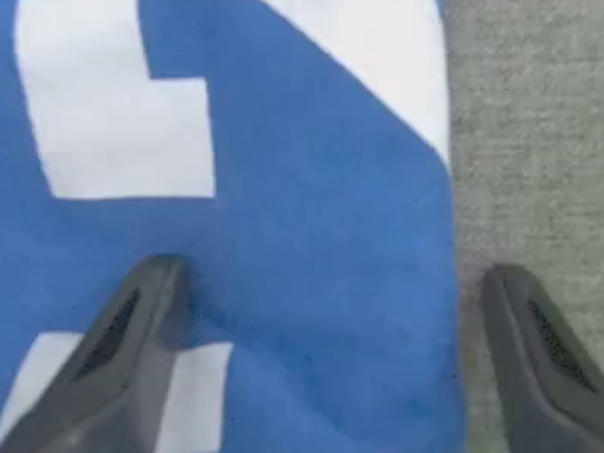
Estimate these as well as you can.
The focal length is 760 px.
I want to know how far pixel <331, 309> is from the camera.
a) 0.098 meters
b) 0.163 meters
a) 0.098 meters
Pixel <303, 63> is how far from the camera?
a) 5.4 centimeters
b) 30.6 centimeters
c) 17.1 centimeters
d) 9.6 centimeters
d) 9.6 centimeters
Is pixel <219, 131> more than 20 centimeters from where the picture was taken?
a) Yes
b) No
b) No
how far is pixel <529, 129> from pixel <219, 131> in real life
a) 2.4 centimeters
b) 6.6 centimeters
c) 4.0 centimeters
c) 4.0 centimeters
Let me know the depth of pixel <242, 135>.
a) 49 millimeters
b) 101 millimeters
b) 101 millimeters
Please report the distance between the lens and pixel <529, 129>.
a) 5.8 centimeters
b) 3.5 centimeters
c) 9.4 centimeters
c) 9.4 centimeters
